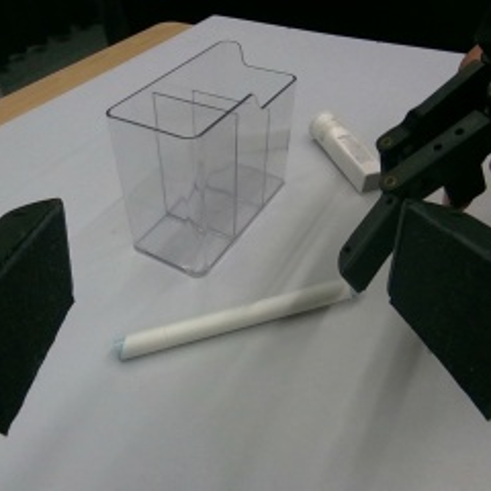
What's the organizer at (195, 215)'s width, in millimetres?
about 147 mm
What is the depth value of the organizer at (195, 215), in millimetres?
about 256 mm
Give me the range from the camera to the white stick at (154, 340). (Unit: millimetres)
about 246 mm
